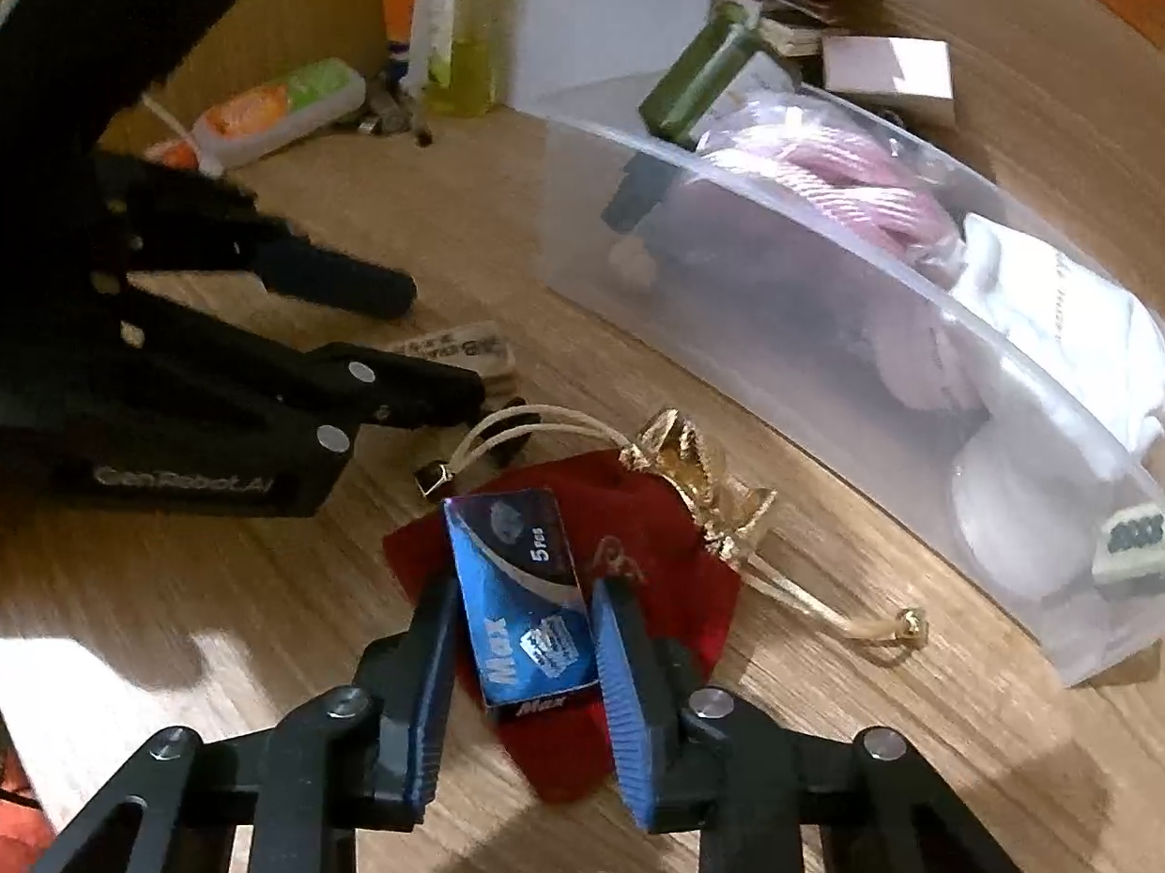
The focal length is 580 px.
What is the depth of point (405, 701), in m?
0.078
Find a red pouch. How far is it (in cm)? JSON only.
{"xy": [653, 570], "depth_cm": 12.8}
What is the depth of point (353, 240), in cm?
23.0
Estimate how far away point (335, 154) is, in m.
0.282
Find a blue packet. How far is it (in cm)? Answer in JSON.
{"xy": [527, 607], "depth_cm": 11.8}
